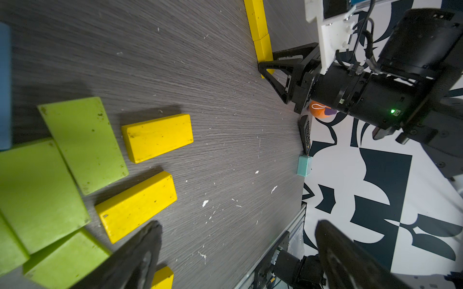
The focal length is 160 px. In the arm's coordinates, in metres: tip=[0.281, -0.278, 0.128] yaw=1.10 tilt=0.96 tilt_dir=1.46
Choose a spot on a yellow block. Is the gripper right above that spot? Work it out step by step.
Yellow block: pixel (132, 207)
Spot straight below the gripper: (154, 186)
Gap right in the image: about -0.020 m
Gap up in the image: about -0.011 m
Image right, in the arm's axes = (cos(yaw), sin(yaw)) = (cos(1.10), sin(1.10)) = (0.454, 0.891)
Image up, in the arm's axes = (-sin(yaw), cos(yaw)) = (-0.891, 0.454)
Move = gap right * image right + gap up * image up = -0.020 * (0.454, 0.891) + (-0.011) * (-0.891, 0.454) = (0.001, -0.023) m
Target = tip + move = (0.281, -0.278) + (0.001, -0.023) = (0.282, -0.301) m
Distance to move = sqrt(0.001^2 + (-0.023)^2) = 0.023 m
Lined up (within 0.02 m)? 0.023 >= 0.02, so no
